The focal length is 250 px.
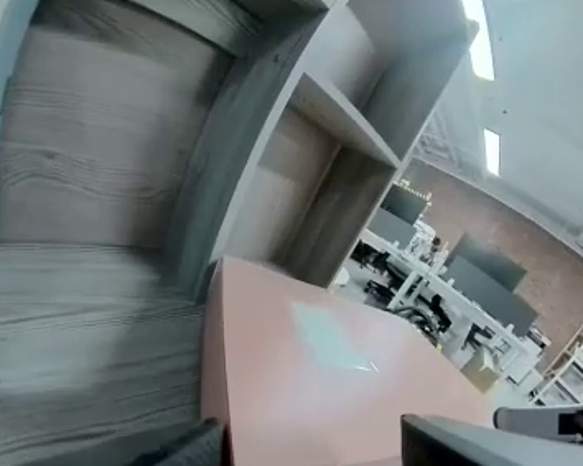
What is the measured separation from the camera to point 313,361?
139 millimetres

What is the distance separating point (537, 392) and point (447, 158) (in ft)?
14.320

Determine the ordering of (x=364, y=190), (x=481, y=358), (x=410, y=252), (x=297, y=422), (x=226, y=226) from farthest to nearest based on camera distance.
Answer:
(x=410, y=252) → (x=481, y=358) → (x=364, y=190) → (x=226, y=226) → (x=297, y=422)

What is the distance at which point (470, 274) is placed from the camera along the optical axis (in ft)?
5.555

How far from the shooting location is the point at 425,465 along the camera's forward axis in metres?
0.059

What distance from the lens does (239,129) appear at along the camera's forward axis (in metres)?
0.279

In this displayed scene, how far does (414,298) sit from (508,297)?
3.324ft

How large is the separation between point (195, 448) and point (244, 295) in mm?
124

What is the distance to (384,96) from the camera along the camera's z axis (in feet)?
1.450

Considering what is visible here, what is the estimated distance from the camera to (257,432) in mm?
92

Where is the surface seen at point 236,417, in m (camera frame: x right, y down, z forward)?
(-0.029, 0.086, 0.096)

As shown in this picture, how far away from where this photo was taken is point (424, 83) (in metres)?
0.395

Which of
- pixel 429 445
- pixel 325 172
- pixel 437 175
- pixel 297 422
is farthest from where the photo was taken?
pixel 437 175

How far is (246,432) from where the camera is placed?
0.091 m

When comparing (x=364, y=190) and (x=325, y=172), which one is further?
(x=325, y=172)

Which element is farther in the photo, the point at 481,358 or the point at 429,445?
the point at 481,358

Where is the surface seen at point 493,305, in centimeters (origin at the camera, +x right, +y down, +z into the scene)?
(156.1, 48.4, 150.6)

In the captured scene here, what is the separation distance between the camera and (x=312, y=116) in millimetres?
374

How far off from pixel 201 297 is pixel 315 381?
0.193 metres

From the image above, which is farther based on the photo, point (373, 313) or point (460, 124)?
point (460, 124)

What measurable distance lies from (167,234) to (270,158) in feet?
0.647

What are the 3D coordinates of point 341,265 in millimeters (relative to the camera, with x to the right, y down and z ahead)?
(92, 59, 448)

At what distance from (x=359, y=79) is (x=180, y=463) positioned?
541 mm
